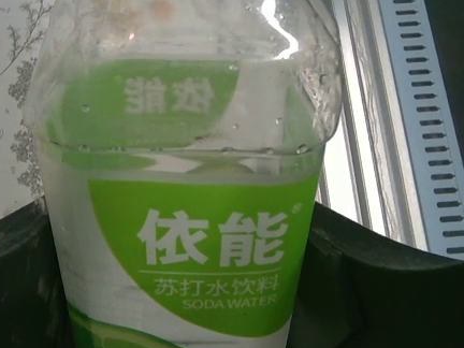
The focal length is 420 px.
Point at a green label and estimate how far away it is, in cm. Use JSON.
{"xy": [215, 250], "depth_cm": 7.3}
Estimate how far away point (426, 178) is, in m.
0.330
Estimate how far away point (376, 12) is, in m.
0.368
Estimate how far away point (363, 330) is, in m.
0.063
